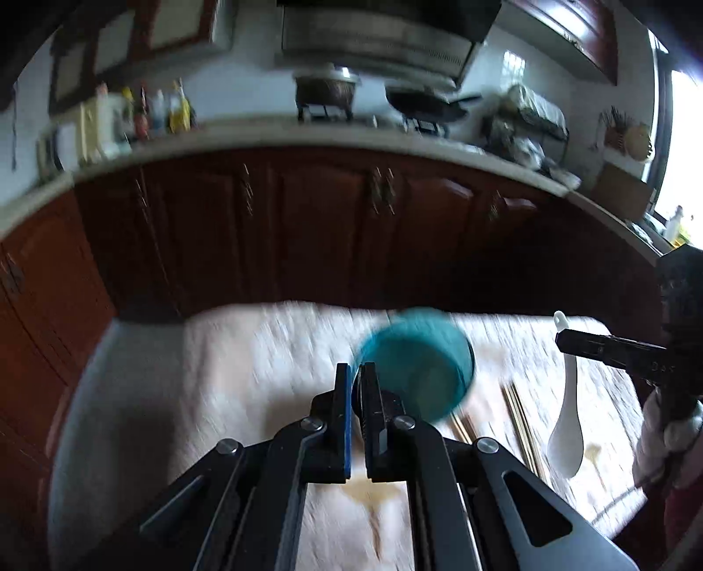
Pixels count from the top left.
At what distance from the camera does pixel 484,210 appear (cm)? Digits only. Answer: 84.0
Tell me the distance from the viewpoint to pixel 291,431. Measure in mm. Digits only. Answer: 77
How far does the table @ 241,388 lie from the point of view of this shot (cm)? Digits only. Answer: 30.8
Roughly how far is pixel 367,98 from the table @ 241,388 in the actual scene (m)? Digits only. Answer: 1.275
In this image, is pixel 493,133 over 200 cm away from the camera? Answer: no
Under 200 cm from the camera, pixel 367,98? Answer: yes
